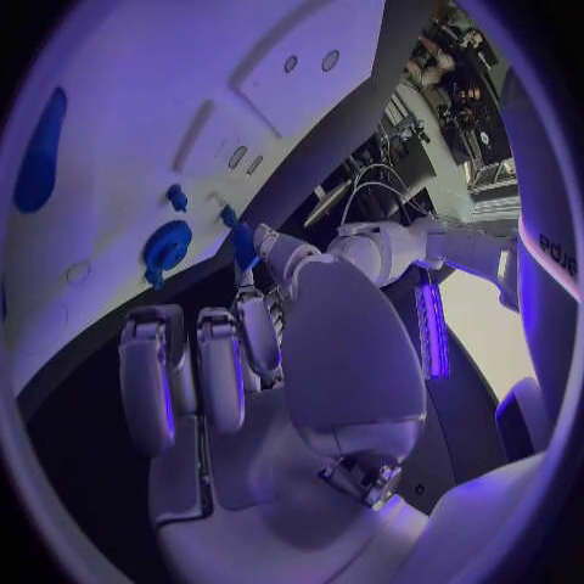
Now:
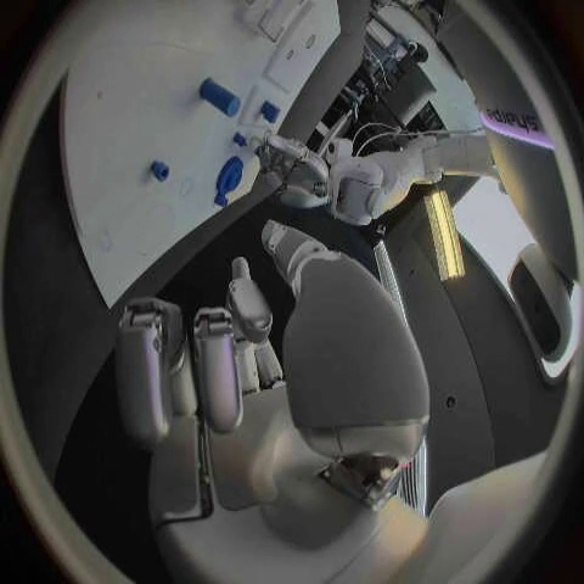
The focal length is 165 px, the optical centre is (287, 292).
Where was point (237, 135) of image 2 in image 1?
[175, 189]
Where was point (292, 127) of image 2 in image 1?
[283, 186]
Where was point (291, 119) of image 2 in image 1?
[281, 176]
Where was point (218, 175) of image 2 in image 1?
[146, 246]
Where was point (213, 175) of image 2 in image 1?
[135, 247]
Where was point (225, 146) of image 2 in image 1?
[153, 205]
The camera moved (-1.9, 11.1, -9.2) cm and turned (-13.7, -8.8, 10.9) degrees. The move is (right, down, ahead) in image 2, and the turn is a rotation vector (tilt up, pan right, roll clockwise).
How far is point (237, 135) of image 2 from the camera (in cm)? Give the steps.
In image 1: (175, 189)
Lens distortion: too large to triangulate
Depth by eye ≈ 20.0 cm
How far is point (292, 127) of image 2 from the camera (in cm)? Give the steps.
In image 1: (283, 186)
Lens distortion: too large to triangulate
Depth by eye ≈ 36.6 cm
